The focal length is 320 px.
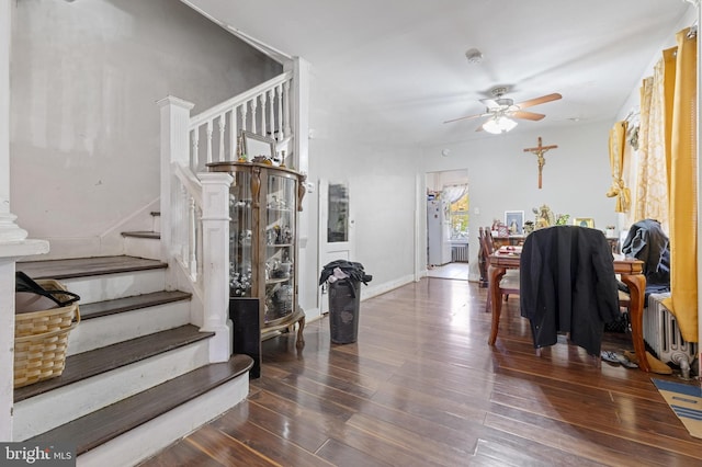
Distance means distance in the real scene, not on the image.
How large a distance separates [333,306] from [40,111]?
273 centimetres

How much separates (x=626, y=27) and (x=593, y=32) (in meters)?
0.24

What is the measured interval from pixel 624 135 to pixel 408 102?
9.14ft

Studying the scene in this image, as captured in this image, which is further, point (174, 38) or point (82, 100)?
point (174, 38)

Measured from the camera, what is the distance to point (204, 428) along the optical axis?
1604 millimetres

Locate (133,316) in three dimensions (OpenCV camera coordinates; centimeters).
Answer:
(-123, 47, 181)

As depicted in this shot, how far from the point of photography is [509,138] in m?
5.74

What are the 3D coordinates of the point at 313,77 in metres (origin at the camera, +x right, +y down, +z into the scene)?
(-0.42, -1.73, 3.52)

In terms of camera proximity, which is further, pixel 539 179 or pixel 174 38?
pixel 539 179

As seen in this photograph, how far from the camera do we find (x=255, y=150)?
9.22 feet

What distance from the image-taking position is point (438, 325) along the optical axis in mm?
3328

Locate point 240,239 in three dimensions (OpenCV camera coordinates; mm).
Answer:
(-830, 45, 2398)

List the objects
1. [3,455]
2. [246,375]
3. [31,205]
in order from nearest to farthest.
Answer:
[3,455] → [246,375] → [31,205]

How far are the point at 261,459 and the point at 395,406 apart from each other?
77 centimetres

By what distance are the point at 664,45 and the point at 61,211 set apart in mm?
5309

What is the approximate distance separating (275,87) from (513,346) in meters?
3.17

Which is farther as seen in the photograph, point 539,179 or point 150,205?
point 539,179

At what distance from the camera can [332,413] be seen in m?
1.73

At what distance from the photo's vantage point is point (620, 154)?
163 inches

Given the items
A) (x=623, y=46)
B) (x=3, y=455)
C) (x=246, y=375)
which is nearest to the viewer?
(x=3, y=455)

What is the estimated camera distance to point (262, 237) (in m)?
2.41

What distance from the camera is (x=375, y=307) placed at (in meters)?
4.07

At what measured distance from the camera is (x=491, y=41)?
9.16ft
